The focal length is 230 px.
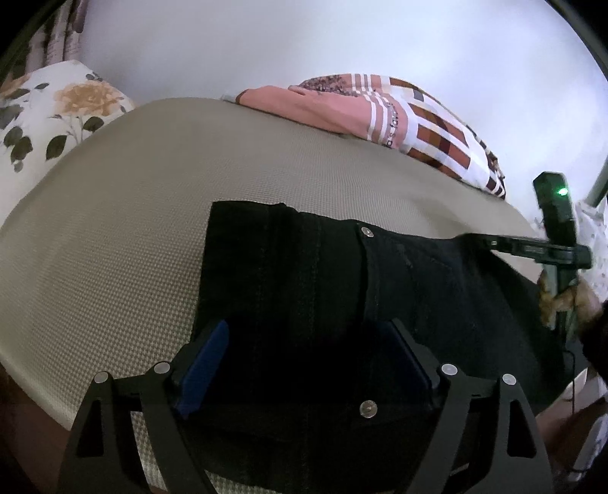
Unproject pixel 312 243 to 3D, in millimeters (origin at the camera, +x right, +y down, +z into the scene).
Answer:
(4, -11, 153)

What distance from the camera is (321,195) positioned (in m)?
0.275

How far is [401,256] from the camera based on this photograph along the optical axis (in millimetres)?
180

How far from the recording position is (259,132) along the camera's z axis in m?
0.363

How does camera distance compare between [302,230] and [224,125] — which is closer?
[302,230]

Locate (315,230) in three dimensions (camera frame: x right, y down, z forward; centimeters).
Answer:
(0.6, -2.0, 15.9)

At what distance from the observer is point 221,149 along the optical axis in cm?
30.0

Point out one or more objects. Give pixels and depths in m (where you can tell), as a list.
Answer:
- plain white wall [304,46]
- floral pillow [49,114]
- beige woven cover [114,236]: 0.167 m

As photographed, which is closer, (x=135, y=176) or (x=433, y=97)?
(x=135, y=176)

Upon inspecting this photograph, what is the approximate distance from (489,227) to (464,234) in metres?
0.185

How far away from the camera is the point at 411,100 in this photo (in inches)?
17.52

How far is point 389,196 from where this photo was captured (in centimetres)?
31.9

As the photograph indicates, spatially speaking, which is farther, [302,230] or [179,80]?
[179,80]

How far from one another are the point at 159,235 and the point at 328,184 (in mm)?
212

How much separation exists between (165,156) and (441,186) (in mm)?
498

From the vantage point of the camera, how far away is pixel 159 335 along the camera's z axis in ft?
0.431

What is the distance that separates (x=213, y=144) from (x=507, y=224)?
0.682 metres

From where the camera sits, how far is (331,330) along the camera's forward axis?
125 millimetres
